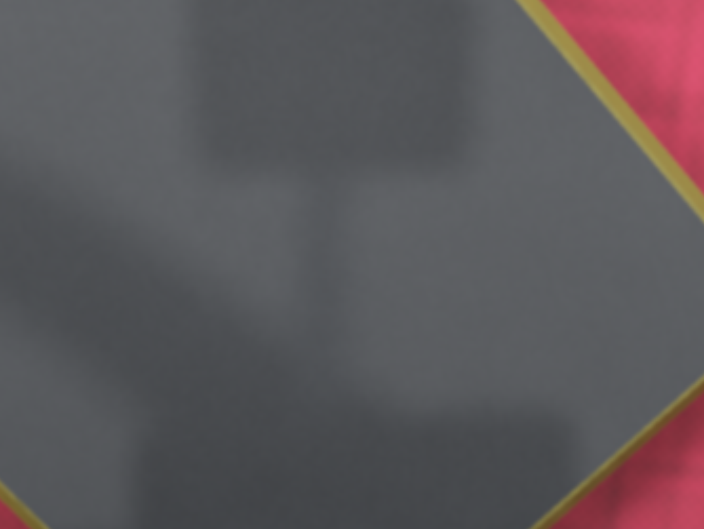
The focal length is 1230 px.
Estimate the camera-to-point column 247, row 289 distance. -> ~12.3 cm
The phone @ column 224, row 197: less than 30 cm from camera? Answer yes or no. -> yes
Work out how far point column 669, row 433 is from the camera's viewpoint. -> ~13.4 cm
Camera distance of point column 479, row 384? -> ~12.5 cm
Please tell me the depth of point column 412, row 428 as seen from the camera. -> ~12.5 cm
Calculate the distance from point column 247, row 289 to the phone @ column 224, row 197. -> ~0.9 cm
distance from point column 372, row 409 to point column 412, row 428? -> ~0.5 cm
